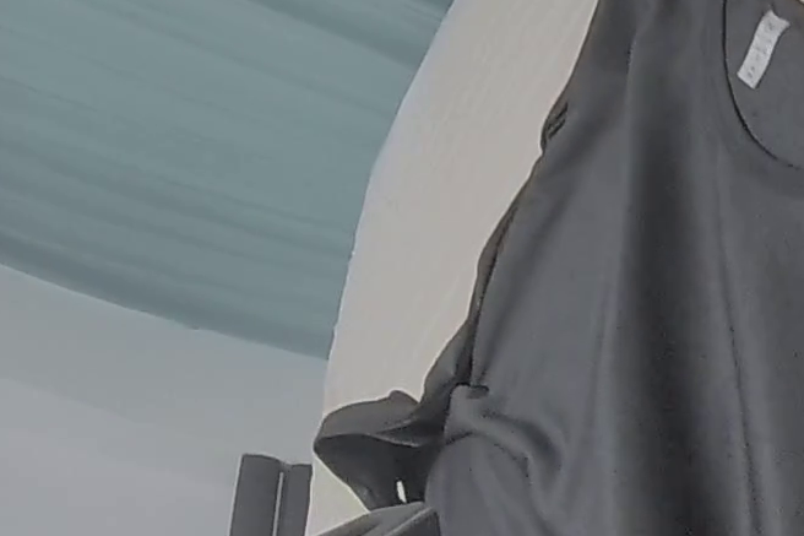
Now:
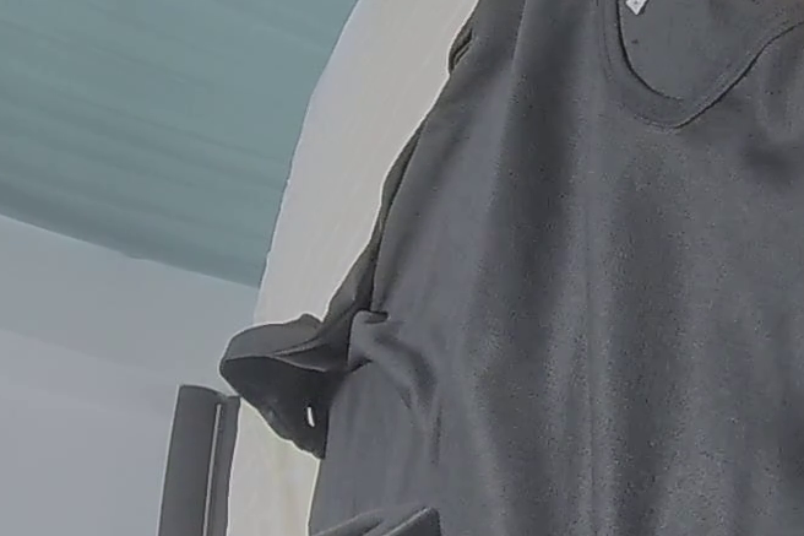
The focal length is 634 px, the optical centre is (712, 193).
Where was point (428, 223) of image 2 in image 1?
[530, 297]
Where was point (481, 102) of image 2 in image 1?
[580, 175]
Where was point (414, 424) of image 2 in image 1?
[533, 498]
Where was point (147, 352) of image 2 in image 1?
[207, 422]
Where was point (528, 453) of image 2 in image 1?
[680, 528]
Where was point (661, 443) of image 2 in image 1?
out of view
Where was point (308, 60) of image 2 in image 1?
[365, 133]
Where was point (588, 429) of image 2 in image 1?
[749, 502]
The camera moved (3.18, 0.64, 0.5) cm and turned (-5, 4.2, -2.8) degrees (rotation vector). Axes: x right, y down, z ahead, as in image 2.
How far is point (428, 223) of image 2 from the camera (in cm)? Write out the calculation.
Same point in image 1: (530, 297)
Lens distortion: too large to triangulate
Depth ≈ 36.3 cm
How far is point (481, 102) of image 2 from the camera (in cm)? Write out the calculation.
Same point in image 1: (580, 175)
Lens distortion: too large to triangulate
Depth ≈ 35.5 cm
